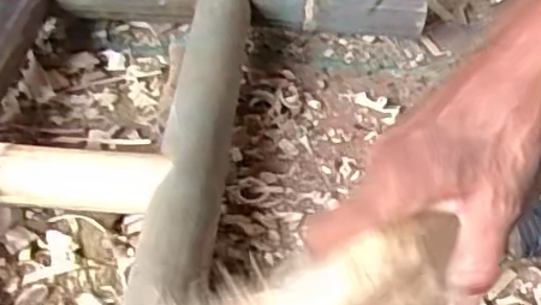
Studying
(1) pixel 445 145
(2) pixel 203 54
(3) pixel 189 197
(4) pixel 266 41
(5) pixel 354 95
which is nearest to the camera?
(1) pixel 445 145

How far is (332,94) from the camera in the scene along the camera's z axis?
76.8 cm

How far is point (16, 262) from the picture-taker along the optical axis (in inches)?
23.20

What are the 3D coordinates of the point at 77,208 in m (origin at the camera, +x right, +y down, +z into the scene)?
(-0.158, 0.046, 0.598)

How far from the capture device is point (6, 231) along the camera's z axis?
605mm

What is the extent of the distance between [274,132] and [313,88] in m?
0.085

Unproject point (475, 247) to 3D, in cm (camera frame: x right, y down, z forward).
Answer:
(10.2, 4.7, 35.5)

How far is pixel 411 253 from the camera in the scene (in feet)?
1.168

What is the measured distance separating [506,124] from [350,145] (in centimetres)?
37.0

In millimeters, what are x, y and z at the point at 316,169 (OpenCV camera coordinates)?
(44, 17, 684)

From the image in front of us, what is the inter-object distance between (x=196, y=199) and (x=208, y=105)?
0.388 ft

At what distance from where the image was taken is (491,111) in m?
0.347

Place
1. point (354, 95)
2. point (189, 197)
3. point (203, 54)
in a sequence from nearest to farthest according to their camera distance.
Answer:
point (189, 197) → point (203, 54) → point (354, 95)

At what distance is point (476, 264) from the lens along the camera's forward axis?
357 mm

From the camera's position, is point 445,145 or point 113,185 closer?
point 445,145

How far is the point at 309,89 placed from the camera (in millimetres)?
765

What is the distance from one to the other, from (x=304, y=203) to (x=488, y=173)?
0.314 meters

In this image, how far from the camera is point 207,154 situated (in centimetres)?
61.4

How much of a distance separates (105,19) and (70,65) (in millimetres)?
77

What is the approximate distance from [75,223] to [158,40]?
298 mm

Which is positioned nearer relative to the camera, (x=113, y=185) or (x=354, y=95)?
(x=113, y=185)

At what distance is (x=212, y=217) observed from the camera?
1.864 feet

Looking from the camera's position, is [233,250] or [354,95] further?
[354,95]
